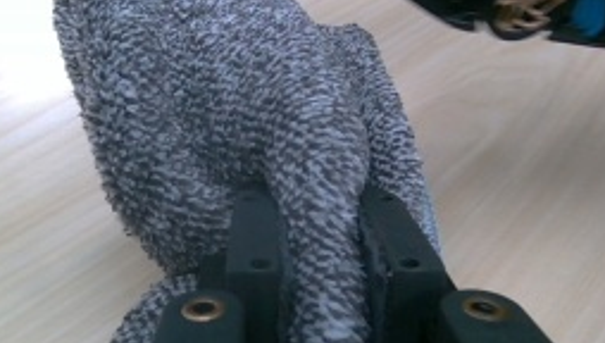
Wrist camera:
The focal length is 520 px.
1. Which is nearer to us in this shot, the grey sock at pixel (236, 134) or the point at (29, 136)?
the grey sock at pixel (236, 134)
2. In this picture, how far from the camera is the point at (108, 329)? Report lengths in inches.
~6.5 in
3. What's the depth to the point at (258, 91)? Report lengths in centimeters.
~10.1 cm
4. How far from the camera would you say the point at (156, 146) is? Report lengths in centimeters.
~9.8 cm
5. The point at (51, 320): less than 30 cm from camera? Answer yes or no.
yes
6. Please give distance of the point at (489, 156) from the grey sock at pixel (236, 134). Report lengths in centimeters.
~17.5 cm
